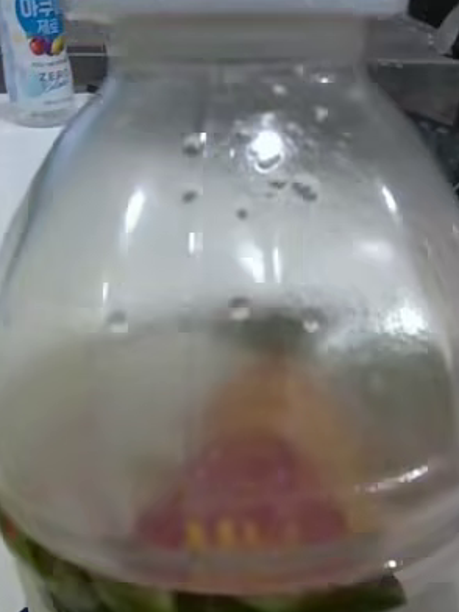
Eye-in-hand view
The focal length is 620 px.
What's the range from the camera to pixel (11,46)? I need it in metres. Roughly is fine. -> About 0.58 m.
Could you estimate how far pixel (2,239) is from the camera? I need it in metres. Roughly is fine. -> About 0.43 m.
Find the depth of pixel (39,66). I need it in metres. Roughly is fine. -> About 0.59 m.
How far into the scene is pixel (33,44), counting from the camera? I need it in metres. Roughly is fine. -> About 0.58 m.
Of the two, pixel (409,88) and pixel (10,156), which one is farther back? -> Pixel (409,88).
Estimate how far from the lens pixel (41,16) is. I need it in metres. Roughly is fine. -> About 0.57 m.
